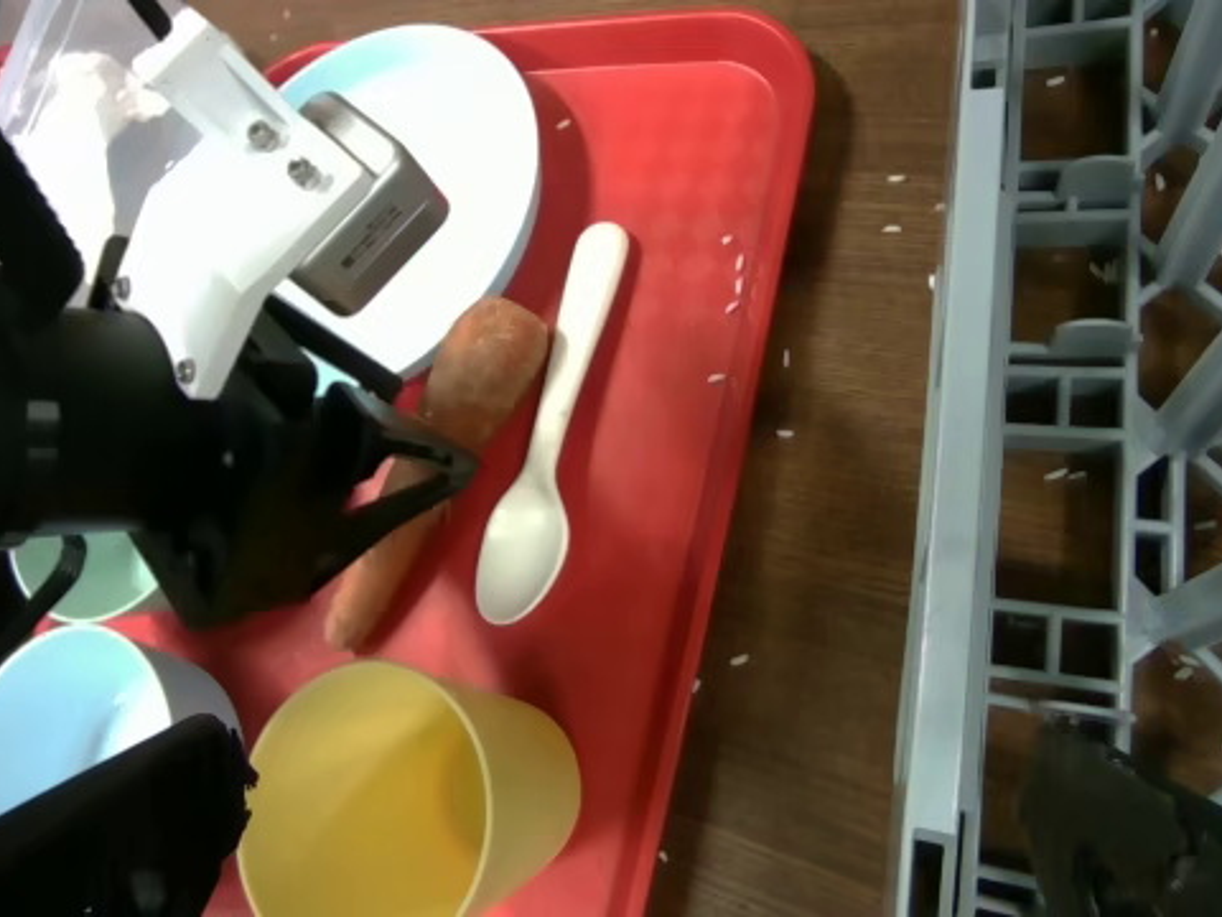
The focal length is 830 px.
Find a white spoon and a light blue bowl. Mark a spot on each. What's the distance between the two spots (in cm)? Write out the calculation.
White spoon: pixel (525, 533), depth ≈ 29.6 cm
Light blue bowl: pixel (85, 691), depth ≈ 32.8 cm
Offset across the image ≈ 19.3 cm
Depth offset = 32.8 − 29.6 = 3.2 cm
Distance = √(offset across the image² + depth offset²) = √(19.3² + 3.2²) = 19.6 cm
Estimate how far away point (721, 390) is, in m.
0.295
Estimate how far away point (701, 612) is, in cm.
26.9
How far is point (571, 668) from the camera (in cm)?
28.6
